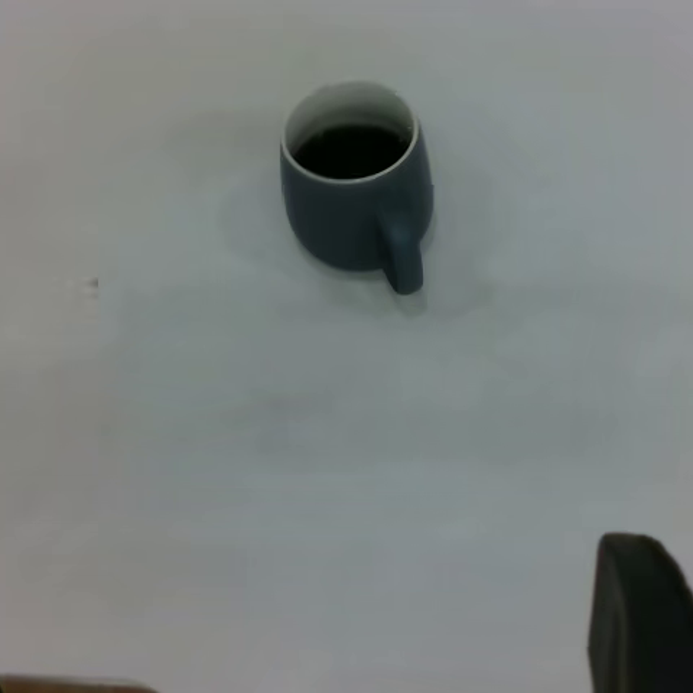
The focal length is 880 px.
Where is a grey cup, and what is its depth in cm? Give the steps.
Position in the image: (347, 202)
Edge pixels: (356, 83), (356, 270)
Span in pixels = 270 - 83 = 187 px
Real span ~ 11.7 cm
Depth = focal length * real span / span in pixels = 880 * 11.7 / 187 = 55.1 cm
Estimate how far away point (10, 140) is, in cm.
64.6
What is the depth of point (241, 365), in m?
0.54
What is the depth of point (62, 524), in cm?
49.8
